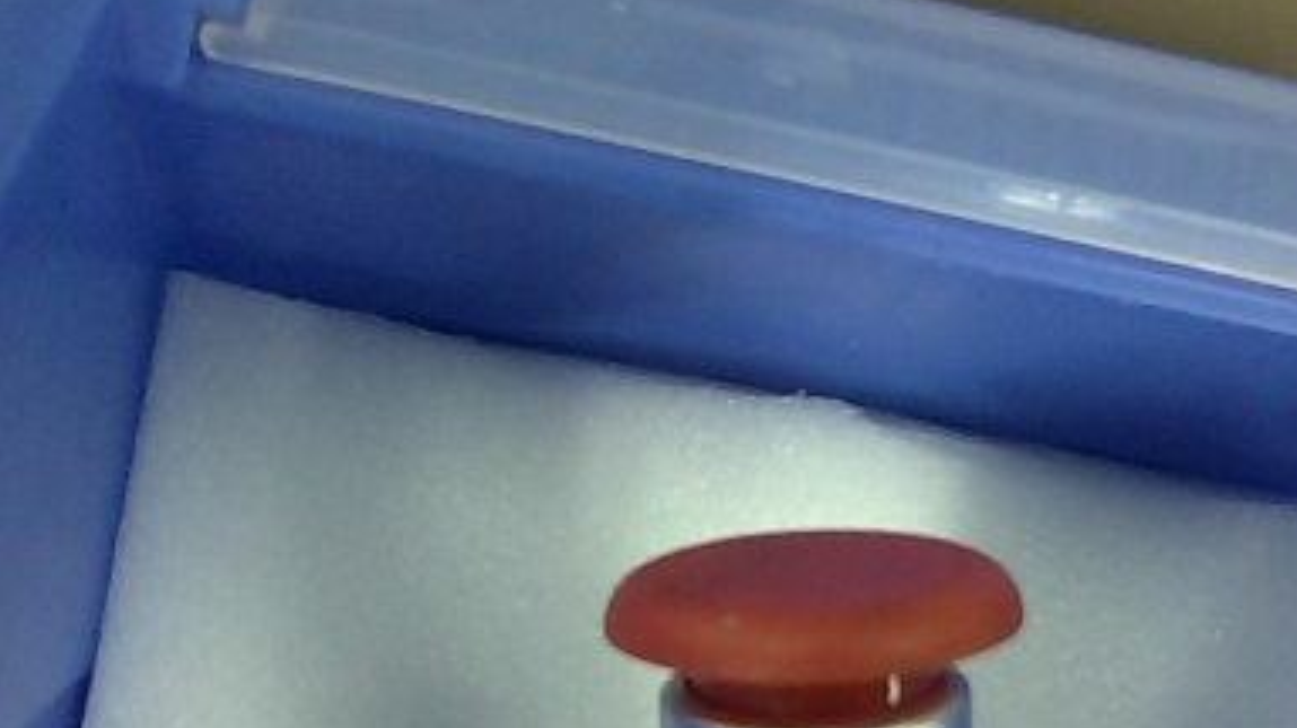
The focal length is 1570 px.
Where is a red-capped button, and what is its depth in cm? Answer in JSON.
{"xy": [804, 621], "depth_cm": 13.7}
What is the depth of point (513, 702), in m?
0.200
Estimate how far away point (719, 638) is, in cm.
13.7
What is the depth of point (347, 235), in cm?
17.9
